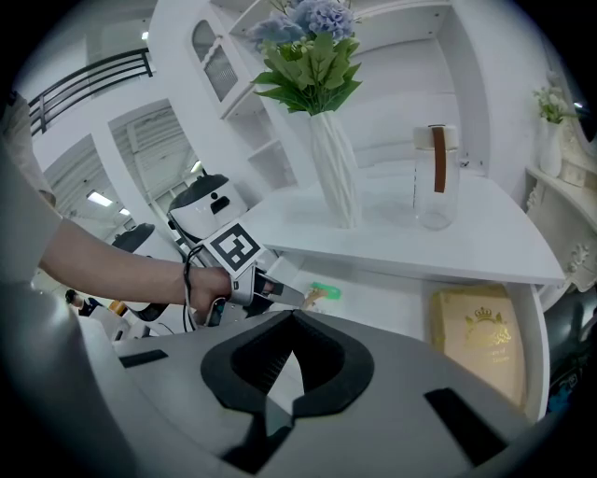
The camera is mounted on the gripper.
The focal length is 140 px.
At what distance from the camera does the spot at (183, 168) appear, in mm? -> 3494 mm
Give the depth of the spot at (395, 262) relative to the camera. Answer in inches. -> 6.9 in
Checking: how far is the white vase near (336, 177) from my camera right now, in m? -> 0.212 m
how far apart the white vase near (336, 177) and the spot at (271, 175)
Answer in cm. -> 69.8 cm
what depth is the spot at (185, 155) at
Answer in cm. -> 293.2 cm
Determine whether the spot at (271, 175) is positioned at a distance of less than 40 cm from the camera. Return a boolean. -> false
